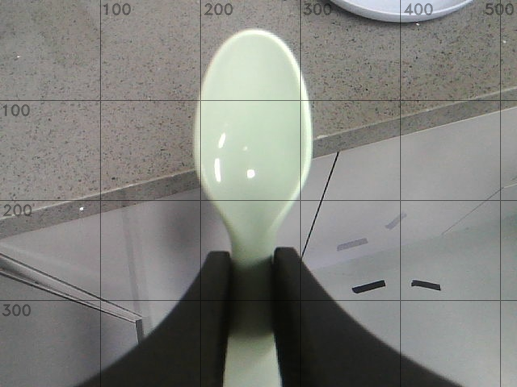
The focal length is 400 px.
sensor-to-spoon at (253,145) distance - 0.115 metres.
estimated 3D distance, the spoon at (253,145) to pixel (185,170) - 0.259 metres.
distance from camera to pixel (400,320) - 1.115 metres.
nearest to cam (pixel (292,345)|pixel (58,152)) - Pixel (292,345).
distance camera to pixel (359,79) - 0.409 metres.
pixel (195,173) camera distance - 0.370 metres.
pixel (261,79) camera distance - 0.113 metres.
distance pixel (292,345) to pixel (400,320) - 1.166 metres.
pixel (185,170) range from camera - 0.367 metres.
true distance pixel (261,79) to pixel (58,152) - 0.322 metres.
